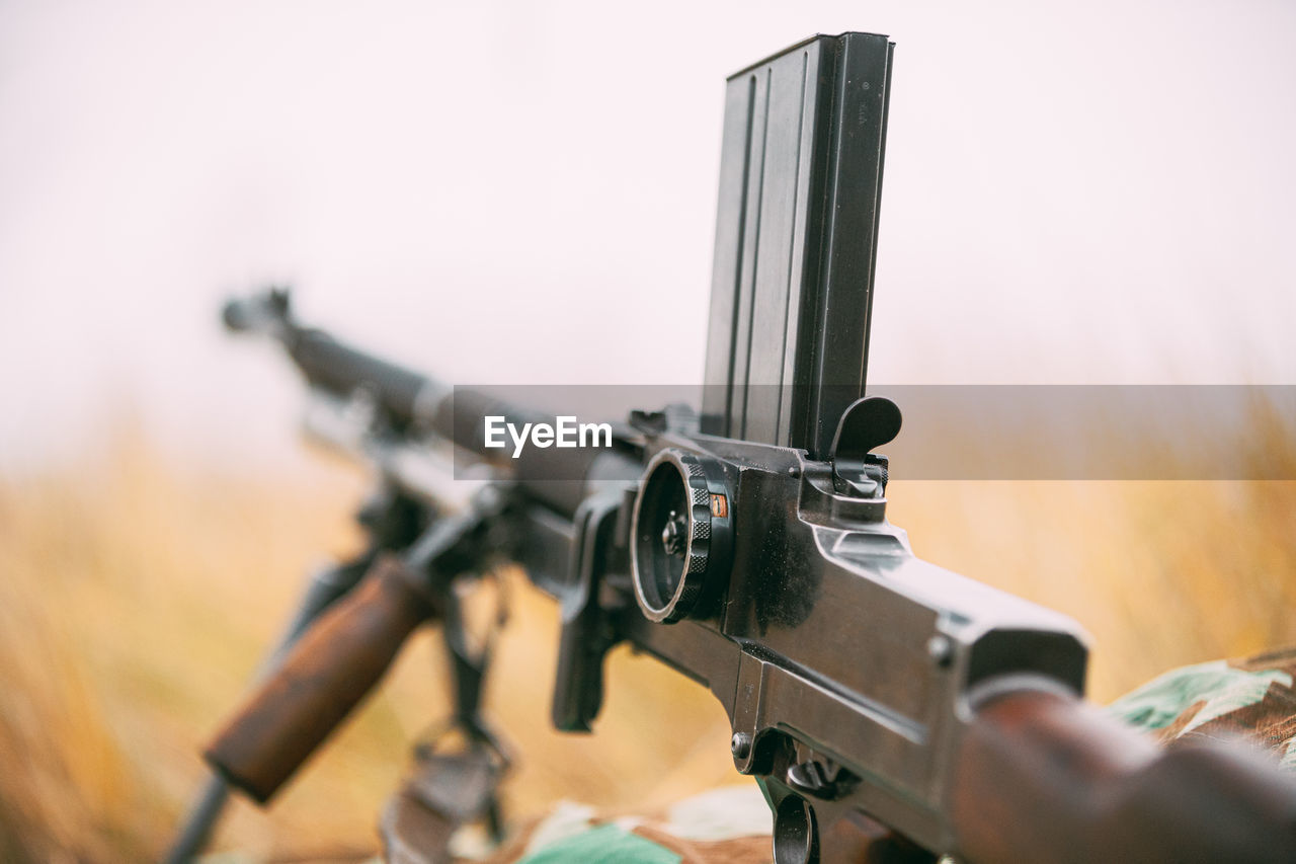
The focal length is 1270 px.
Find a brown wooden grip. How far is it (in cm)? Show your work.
Location: (320, 682)
Opposite edges: (232, 782), (413, 575)
Span in the image = sqrt((413 - 232)**2 + (782 - 575)**2) = 275 px
Physical span ~ 11.5 cm
Distance from the camera = focal length * physical span / span in the image = 1270 * 11.5 / 275 = 53.1 cm
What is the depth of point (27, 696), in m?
0.73
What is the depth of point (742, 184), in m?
0.43
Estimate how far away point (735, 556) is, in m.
0.37
